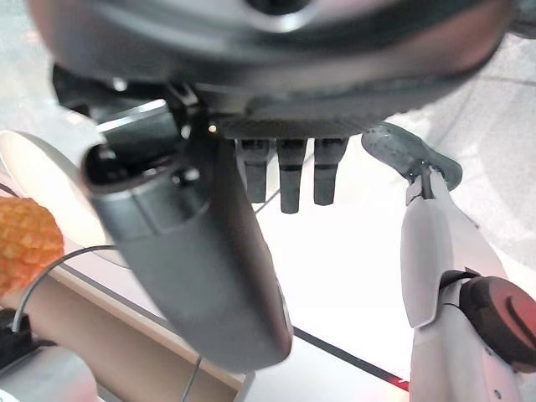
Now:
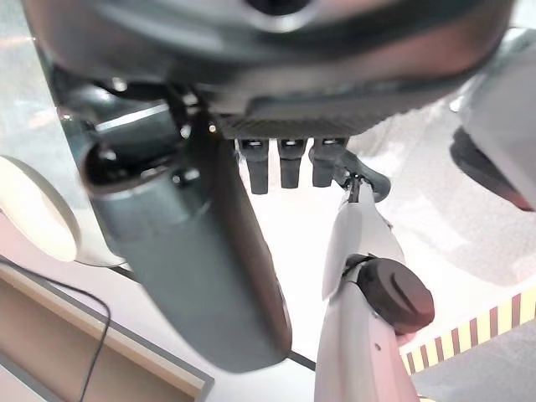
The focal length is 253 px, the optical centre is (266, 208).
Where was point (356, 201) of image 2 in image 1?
[430, 196]
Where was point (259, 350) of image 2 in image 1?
on the gripper
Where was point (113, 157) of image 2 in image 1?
on the gripper
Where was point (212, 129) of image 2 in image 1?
on the gripper
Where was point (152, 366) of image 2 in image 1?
[194, 359]
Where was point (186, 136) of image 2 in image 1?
on the gripper
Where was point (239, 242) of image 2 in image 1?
on the gripper
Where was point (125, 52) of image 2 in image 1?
on the gripper
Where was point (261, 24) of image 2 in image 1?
on the gripper
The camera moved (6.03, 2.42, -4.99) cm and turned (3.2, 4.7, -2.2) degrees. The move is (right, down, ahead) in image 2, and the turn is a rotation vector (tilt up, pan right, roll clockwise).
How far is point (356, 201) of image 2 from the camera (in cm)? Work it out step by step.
Match in image 1: (430, 196)
Lens distortion: small
Without the rotation = (430, 196) rotated by (-3.2, -4.7, 2.2) degrees = (402, 216)
Parallax in x = 402 - 356 = 46 px
Pixels from centre = 402 - 266 = 136 px
Depth = (focal length * move right - pixels from centre * move ahead) / parallax = (253 * 6.03 - 136 * (-4.99)) / 46 = (1525.59 - (-678.64)) / 46 = 2204.23 / 46 = 47.9 cm
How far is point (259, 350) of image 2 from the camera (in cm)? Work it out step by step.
Match in image 1: it moves with the camera, so can't triangulate
Estimated depth ~ 7.4 cm
